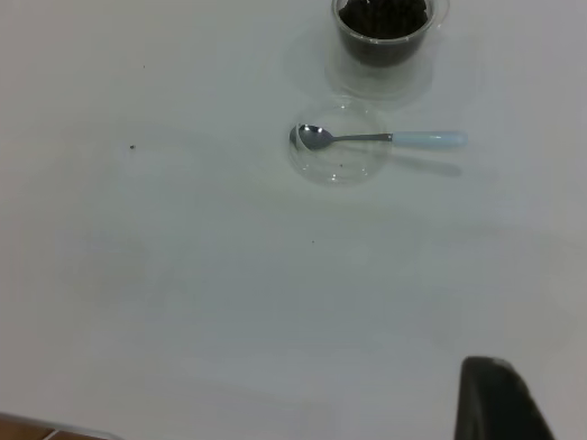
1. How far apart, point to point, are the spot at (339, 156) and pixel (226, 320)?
~0.172 m
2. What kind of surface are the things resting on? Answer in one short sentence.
They are resting on a smooth, pale tabletop.
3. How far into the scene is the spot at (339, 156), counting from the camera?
It's about 0.574 m away.
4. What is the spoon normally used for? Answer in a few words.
Stirring or scooping food and drinks.
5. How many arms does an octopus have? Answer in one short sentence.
An octopus has eight arms.
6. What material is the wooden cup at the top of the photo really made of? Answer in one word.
Glass.
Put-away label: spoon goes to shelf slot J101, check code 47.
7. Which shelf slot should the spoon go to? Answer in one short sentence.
The spoon should go to shelf slot J101.
